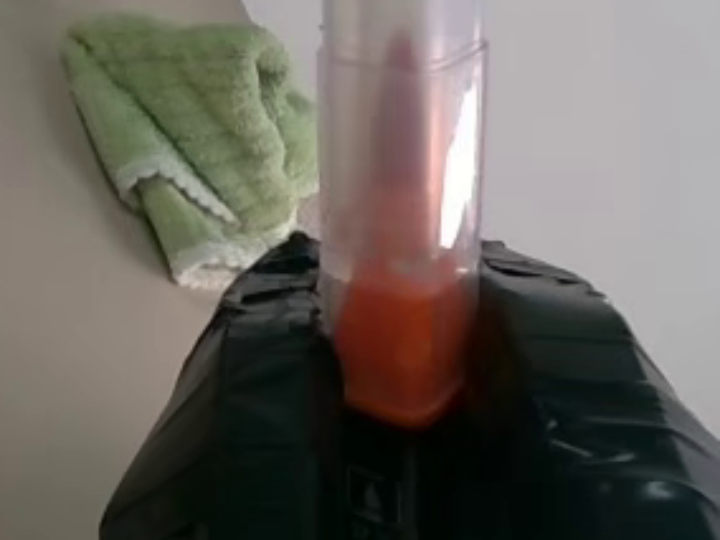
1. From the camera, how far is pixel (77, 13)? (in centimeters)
50.3 cm.
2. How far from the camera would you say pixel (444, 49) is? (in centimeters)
6.9 cm.
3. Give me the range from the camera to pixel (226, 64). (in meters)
0.402 m.
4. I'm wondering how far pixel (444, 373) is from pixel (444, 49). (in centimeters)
2.4 cm.
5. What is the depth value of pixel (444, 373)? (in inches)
3.0 in.
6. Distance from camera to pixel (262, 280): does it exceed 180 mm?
No.
